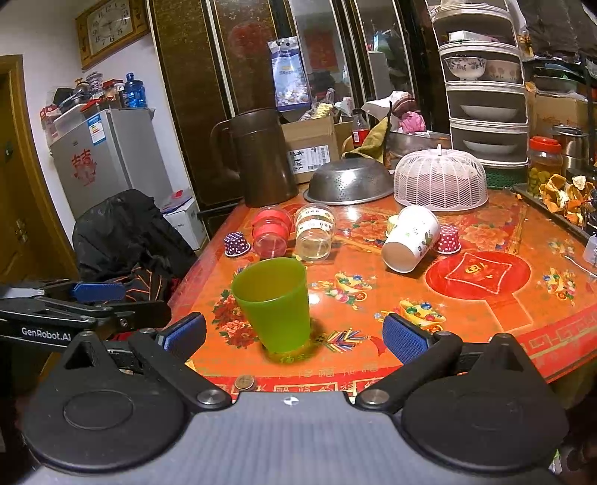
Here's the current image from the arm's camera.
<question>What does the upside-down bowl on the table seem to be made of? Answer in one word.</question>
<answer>Metal</answer>
<question>Which is farther from the spot the photo was taken from, point column 334, row 296 or point column 135, row 127?</question>
<answer>Point column 135, row 127, I'd say.</answer>
<question>Please tell me the depth of the coin seen at column 244, row 382 as seen from the camera. (Unit: inches)</question>
<answer>Approximately 10.1 inches.</answer>
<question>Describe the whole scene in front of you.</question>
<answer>I'm looking at a table with a colorful floral covering, holding several cups, a dark pitcher, an upturned bowl and a mesh food cover. Behind it are a tall dark cabinet and a stack of white shelves with dishes. To the left are a grey refrigerator with things piled on top, a wall clock and a brown door.</answer>
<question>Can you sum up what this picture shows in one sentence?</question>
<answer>A robot gripper with blue pads is facing a cluttered table with a bright orange patterned covering, with cups and kitchen items on it.</answer>
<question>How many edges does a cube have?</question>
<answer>A cube has twelve edges.</answer>
